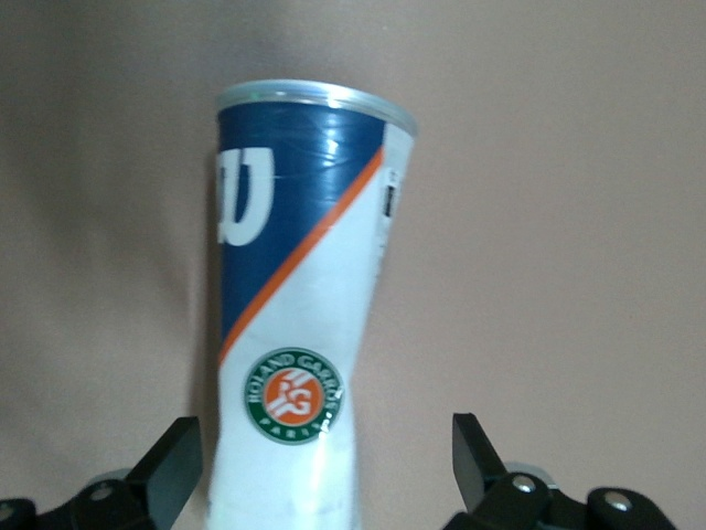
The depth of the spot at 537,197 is 22.9 cm.
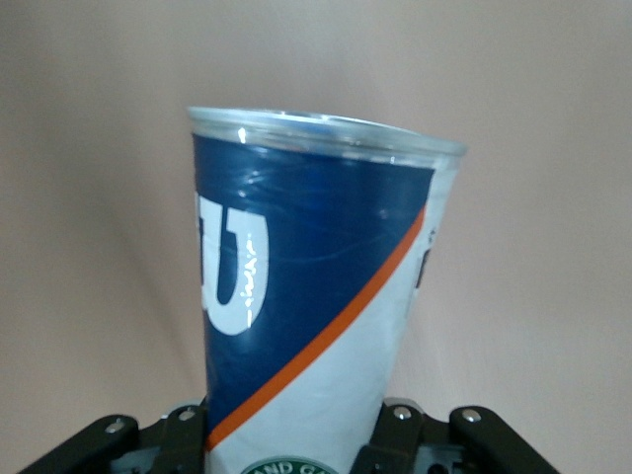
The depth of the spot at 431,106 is 25.2 cm.
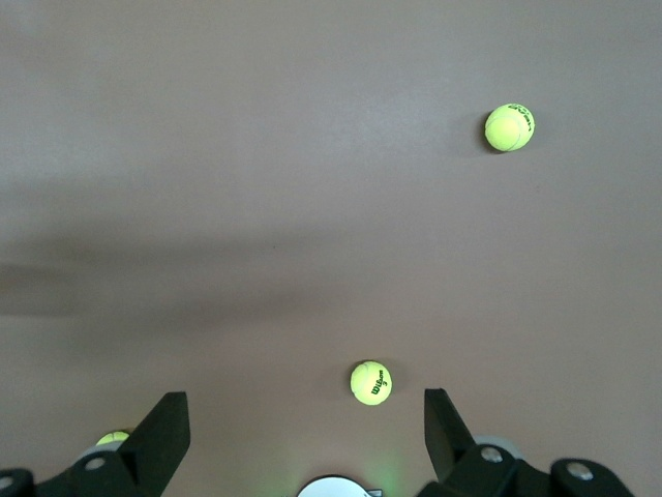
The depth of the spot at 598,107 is 60.8 cm.
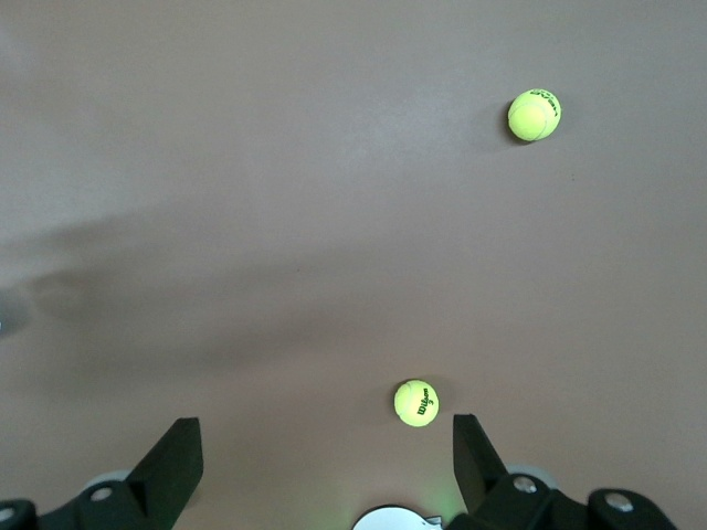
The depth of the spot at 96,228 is 64.1 cm.
